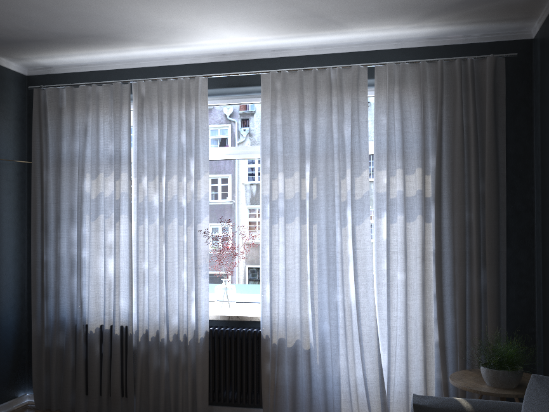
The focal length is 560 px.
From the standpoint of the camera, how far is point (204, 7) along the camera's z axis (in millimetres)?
3766

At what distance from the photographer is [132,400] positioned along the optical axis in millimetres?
4626

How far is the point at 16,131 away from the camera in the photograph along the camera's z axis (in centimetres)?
506

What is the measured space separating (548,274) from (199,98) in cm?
291

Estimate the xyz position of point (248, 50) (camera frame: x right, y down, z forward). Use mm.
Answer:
(-210, -1265, 4638)

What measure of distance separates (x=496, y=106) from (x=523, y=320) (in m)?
1.58

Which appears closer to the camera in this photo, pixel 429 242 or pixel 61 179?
pixel 429 242

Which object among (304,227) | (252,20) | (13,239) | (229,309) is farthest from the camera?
(13,239)

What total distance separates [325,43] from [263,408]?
291 centimetres

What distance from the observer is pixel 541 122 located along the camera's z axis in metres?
3.93

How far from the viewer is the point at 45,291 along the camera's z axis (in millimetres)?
4898

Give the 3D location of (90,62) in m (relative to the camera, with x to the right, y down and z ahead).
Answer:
(-1.60, -1.24, 4.98)

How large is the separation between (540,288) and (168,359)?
2.89 meters

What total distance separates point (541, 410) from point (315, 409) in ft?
7.00

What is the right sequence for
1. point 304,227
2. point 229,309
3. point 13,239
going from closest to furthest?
point 304,227, point 229,309, point 13,239

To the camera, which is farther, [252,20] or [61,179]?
[61,179]

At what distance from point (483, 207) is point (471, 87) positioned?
0.87 metres

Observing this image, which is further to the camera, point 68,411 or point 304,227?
point 68,411

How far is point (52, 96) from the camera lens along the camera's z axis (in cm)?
492

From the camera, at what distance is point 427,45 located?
14.3 ft

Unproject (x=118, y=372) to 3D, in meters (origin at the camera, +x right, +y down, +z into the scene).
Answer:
(-1.29, 1.38, 4.65)

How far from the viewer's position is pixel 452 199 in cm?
409

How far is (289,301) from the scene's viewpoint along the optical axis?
4.31 m
